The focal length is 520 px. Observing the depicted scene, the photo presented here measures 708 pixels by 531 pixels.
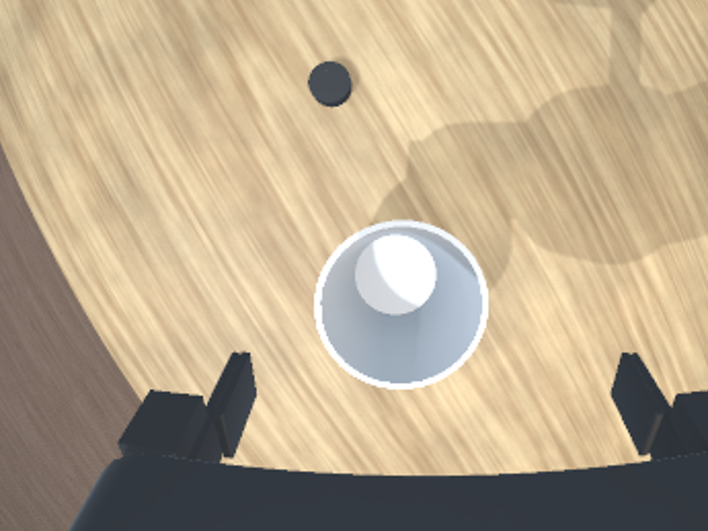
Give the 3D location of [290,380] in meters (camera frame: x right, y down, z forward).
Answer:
(-0.045, 0.081, 0.360)

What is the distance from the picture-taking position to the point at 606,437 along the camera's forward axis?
35.7 centimetres

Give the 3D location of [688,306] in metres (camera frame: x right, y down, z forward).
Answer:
(0.253, 0.035, 0.338)

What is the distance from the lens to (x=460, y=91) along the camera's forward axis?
0.324 metres

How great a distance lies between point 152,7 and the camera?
1.060 ft

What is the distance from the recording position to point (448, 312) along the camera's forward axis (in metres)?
0.298

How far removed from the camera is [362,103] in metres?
0.328

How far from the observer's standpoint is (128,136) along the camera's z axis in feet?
1.110

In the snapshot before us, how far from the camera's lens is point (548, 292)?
0.342m

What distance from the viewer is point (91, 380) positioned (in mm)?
1138
